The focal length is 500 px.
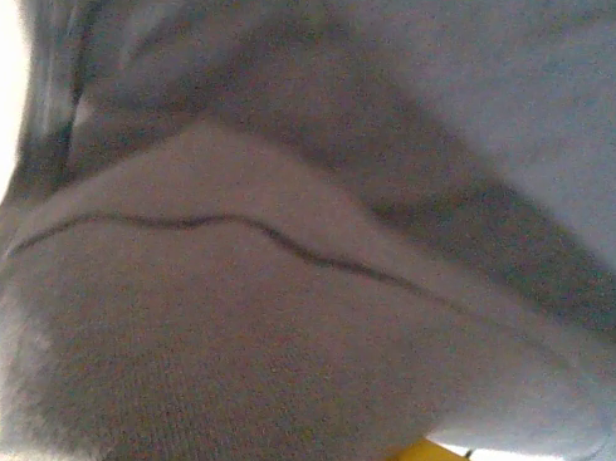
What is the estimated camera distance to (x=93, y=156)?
180mm

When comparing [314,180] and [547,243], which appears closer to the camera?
[314,180]

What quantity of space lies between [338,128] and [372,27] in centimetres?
4.3

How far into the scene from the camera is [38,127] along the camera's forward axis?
0.176 metres

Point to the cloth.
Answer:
[313, 245]

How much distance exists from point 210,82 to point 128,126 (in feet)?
0.117

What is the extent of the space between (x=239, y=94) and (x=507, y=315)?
0.152m

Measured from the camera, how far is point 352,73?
0.207 metres

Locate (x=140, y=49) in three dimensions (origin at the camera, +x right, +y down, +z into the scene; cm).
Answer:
(-6.3, -6.8, 18.1)

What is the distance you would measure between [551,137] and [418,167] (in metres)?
0.070

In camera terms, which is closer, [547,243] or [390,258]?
[390,258]

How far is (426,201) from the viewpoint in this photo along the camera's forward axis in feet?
0.742

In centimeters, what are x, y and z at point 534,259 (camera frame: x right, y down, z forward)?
(11.0, 1.4, 24.9)

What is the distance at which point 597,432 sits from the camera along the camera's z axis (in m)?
0.250

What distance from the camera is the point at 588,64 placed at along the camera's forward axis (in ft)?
0.783

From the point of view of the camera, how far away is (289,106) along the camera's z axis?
0.202m

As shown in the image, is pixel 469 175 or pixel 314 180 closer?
pixel 314 180

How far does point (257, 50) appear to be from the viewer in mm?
195
